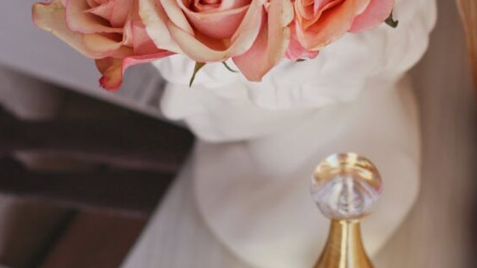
### Distance, the white ceramic vase seen at <302, 134> to pixel <173, 196>, in centimeters?
11.1

### For my depth test, please say which of pixel <3, 25> and the white ceramic vase is the farther object.
pixel <3, 25>

### What is the distance between the camera and pixel <125, 44>, in centimeters?
76.1

### dist pixel <388, 260> to pixel <125, 44>, in centimeters?
29.5

### Can you tell how far pixel <388, 260> is from the camera, in centimeters?
98.5

